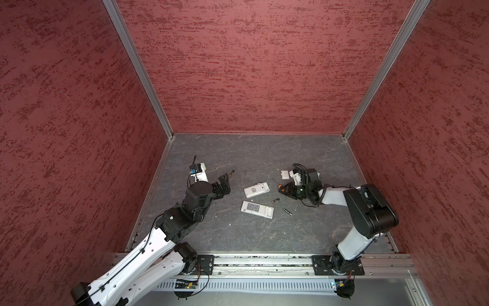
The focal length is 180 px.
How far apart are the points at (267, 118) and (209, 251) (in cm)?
79.3
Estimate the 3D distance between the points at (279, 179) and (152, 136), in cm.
76.5
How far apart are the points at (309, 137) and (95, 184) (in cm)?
113.2
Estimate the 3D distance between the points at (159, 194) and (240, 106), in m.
0.659
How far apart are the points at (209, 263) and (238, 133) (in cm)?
78.5
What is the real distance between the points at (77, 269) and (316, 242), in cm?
88.2
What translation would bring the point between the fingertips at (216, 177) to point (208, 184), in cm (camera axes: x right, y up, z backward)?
1.2, 0.5, 18.8
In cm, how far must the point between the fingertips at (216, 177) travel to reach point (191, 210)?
23.0
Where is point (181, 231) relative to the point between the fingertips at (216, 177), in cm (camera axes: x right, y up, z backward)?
-4.7, -11.0, 24.5
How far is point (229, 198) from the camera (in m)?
0.949
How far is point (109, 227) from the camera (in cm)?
73.8
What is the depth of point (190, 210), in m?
0.519
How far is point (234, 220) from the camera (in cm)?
87.6
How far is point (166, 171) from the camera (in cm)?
105.7
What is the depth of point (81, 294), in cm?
39.7
